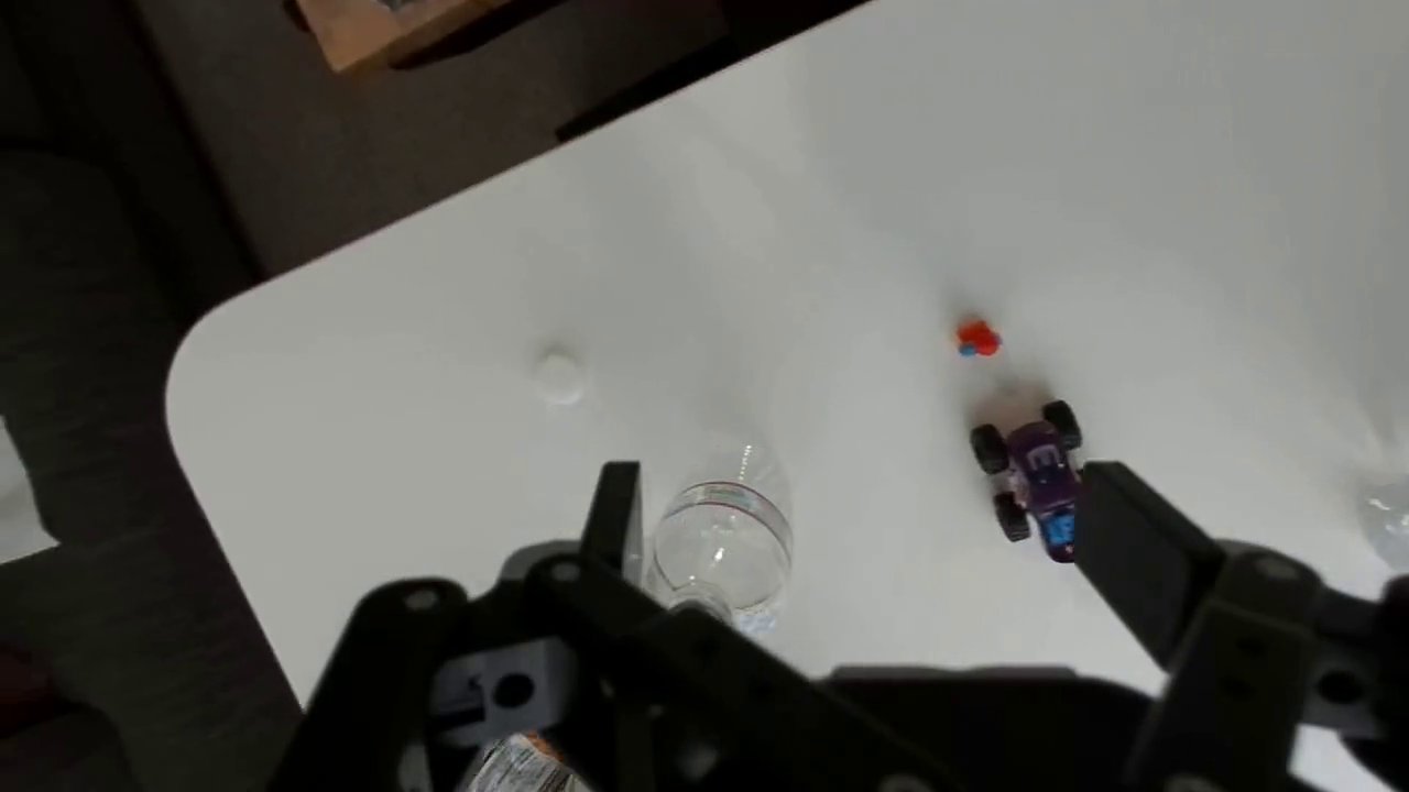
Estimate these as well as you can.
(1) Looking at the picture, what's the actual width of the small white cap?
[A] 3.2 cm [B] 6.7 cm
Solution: [A]
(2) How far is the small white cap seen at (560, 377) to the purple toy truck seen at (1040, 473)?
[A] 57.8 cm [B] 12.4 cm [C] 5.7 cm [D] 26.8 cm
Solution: [D]
